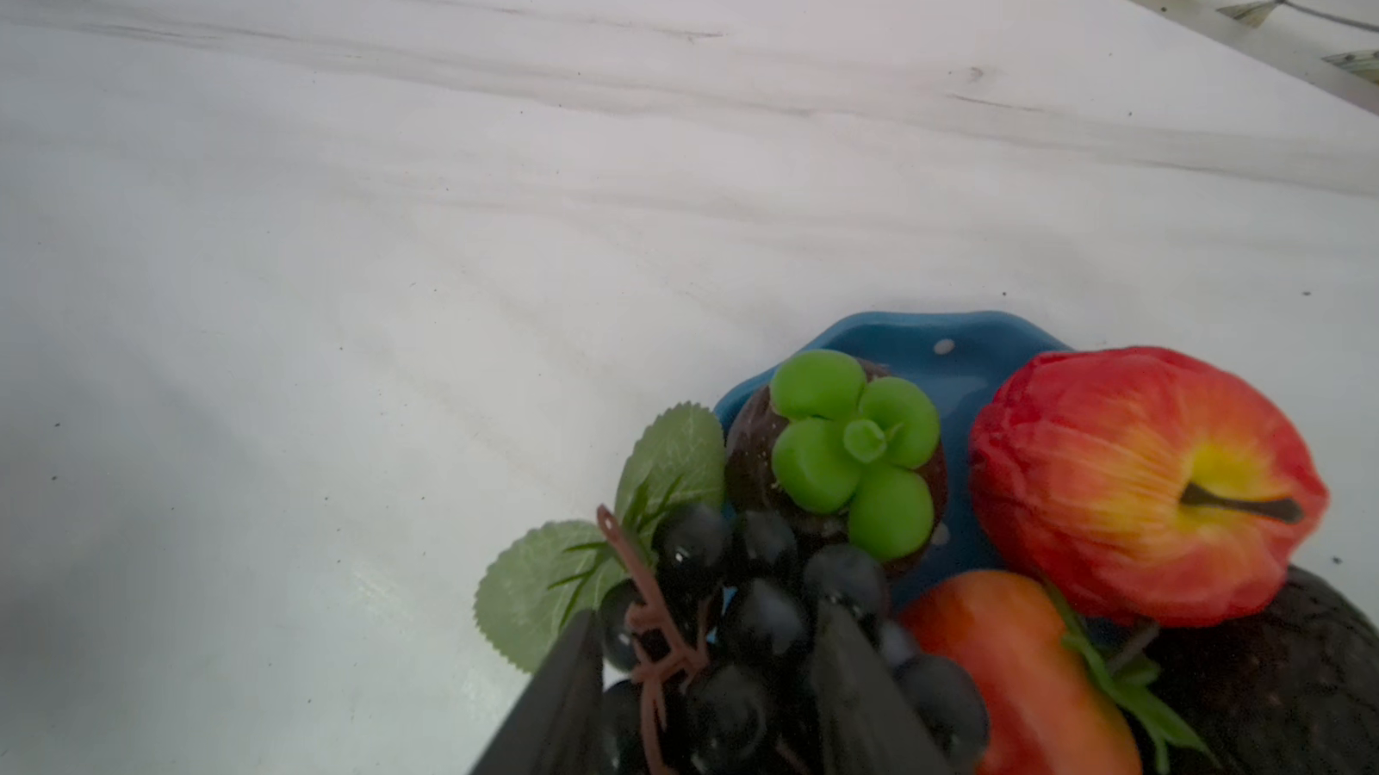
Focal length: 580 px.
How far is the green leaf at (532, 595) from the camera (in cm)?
12.1
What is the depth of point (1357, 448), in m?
0.208
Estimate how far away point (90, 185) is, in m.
0.235
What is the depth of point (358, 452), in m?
0.203
